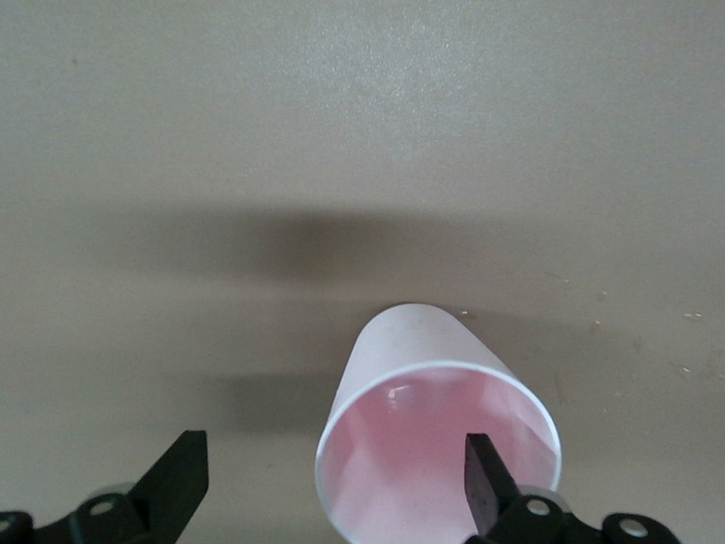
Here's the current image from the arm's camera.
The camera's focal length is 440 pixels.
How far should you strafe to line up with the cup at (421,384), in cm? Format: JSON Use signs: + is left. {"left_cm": -3.8}
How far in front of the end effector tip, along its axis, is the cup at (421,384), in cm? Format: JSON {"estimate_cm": 5.2}
